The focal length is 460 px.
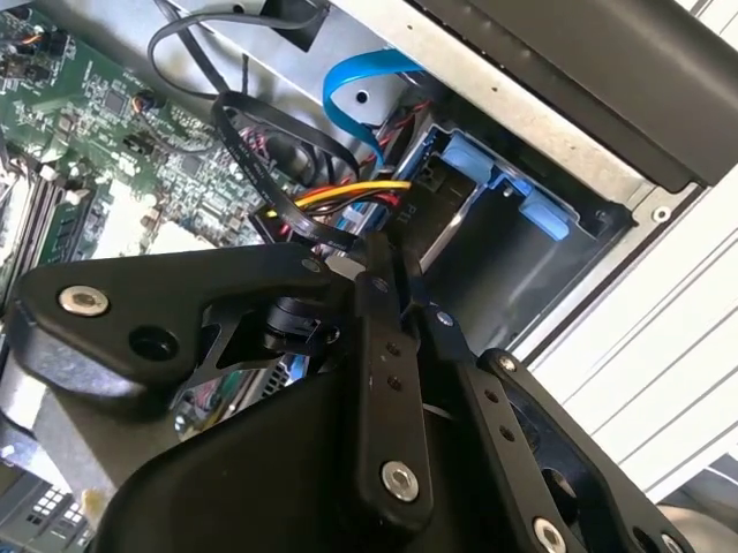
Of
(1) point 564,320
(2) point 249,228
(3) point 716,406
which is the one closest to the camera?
(1) point 564,320

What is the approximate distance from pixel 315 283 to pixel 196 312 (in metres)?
0.03

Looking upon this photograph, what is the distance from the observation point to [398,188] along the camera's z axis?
0.15 metres

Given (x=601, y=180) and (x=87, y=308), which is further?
(x=601, y=180)

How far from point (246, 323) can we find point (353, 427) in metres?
0.04

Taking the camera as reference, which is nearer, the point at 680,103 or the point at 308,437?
the point at 308,437

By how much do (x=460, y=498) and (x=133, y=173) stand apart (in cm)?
30.7

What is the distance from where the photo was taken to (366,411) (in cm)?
7.3

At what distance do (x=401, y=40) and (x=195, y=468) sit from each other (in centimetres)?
11.5

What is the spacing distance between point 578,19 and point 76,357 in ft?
0.45

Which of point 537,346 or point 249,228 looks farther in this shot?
point 249,228

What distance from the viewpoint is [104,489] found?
6.1cm

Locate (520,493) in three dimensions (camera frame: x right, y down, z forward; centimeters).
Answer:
(2.3, 3.3, 6.9)

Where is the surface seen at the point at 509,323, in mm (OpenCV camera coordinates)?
(56, 19, 182)

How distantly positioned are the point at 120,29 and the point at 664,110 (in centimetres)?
30.4

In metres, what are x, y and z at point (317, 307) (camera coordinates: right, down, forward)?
(-0.012, 0.007, 0.106)

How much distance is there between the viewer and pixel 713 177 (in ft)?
0.42

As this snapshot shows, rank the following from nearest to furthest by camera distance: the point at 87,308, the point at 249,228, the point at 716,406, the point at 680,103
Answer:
the point at 87,308, the point at 680,103, the point at 249,228, the point at 716,406

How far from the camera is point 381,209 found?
165 millimetres

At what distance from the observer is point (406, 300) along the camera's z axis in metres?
0.12

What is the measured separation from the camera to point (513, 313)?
0.595ft

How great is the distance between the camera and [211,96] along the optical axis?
0.29 metres

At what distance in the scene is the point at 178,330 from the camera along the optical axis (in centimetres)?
7.5
